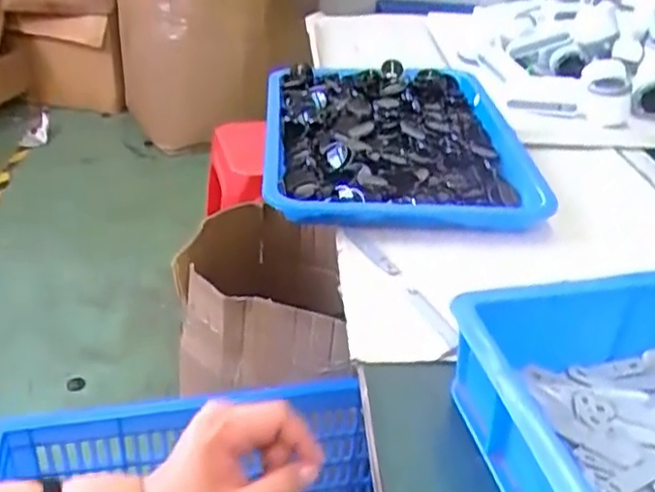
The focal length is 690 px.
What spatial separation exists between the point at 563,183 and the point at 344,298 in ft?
1.471

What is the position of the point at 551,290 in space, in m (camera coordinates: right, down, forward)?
(0.170, 0.033, 0.522)

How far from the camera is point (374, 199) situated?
742mm

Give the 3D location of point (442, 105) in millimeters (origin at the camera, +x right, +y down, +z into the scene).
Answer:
(170, -209, 1019)

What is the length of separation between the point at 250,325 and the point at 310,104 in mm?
385

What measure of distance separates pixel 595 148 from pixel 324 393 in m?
0.521

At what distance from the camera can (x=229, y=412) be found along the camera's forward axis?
1.490 ft

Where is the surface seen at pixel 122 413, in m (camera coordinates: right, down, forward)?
(-0.276, 0.225, 0.925)

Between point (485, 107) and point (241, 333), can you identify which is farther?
point (241, 333)

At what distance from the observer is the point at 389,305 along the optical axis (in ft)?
2.222

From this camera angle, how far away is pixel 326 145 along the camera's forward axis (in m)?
0.868

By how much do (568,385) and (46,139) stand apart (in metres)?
2.412

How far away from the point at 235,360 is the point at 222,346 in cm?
3.5

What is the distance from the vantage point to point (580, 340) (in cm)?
54.4

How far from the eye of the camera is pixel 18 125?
2507mm

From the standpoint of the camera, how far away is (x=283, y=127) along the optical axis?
3.076ft

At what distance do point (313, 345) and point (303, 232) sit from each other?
1.079 ft

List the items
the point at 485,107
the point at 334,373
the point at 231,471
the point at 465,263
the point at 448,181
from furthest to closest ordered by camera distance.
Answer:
the point at 334,373
the point at 485,107
the point at 448,181
the point at 465,263
the point at 231,471

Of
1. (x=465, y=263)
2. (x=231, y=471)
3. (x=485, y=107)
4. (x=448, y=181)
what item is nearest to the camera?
(x=231, y=471)

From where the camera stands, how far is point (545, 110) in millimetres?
962

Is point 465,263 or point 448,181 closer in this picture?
point 465,263

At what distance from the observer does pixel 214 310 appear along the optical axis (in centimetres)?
113.3
